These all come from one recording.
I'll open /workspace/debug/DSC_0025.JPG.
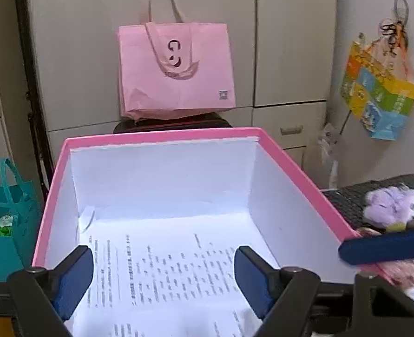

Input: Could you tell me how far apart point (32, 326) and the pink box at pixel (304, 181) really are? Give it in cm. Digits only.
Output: 24.7
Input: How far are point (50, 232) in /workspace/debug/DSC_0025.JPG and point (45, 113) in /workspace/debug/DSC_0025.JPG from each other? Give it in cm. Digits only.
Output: 86.0
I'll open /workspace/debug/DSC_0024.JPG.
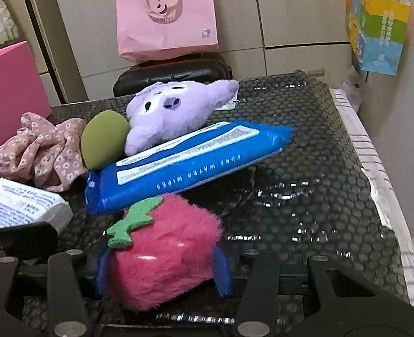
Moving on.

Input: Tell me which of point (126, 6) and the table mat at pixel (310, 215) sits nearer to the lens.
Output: table mat at pixel (310, 215)
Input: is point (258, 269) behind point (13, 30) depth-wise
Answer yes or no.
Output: no
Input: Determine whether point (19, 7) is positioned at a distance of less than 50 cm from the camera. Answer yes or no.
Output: no
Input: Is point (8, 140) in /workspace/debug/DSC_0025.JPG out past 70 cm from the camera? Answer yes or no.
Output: yes
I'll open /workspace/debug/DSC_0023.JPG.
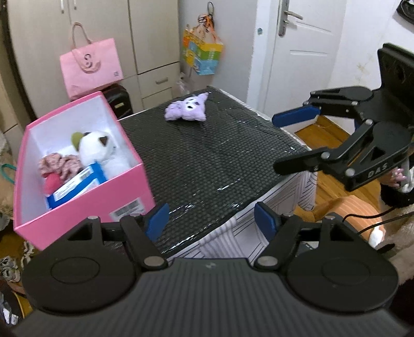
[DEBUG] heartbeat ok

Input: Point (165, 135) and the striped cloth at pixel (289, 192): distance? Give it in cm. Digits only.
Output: 30.0
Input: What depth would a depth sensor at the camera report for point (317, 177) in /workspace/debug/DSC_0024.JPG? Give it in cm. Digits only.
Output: 20.7
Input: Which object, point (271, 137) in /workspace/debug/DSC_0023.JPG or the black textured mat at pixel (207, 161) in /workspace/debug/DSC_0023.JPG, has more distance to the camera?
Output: point (271, 137) in /workspace/debug/DSC_0023.JPG
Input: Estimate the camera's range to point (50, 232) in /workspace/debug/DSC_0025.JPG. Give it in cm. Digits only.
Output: 21.7
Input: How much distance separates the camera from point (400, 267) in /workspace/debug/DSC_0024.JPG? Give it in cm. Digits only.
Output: 14.0
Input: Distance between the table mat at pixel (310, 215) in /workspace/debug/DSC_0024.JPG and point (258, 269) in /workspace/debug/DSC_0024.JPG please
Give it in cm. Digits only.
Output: 10.5
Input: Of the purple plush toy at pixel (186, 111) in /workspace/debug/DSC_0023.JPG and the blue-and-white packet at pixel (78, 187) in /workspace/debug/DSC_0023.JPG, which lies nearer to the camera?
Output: blue-and-white packet
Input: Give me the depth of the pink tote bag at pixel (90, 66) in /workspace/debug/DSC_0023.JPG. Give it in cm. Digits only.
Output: 76.5
